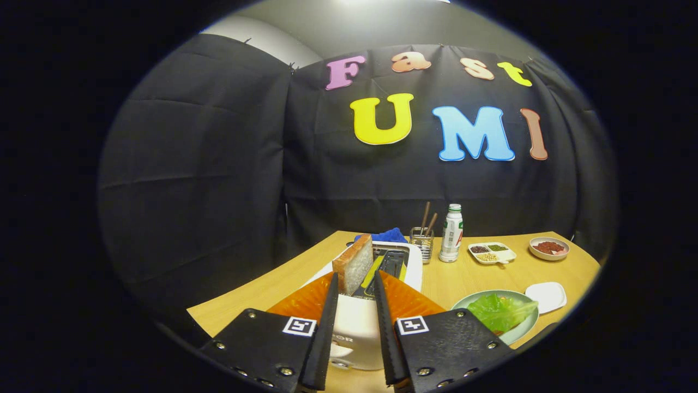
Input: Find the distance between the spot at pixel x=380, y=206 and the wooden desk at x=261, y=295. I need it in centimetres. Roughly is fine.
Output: Around 61cm, point to point.
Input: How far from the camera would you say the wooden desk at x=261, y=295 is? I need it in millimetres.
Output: Close to 345mm.
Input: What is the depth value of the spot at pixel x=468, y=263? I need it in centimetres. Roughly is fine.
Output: I'd say 44cm.
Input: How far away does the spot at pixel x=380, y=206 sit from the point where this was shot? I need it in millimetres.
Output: Roughly 785mm from the viewpoint.
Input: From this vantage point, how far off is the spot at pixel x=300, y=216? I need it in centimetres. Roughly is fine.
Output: Estimated at 97cm.
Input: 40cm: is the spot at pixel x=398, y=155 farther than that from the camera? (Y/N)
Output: Y
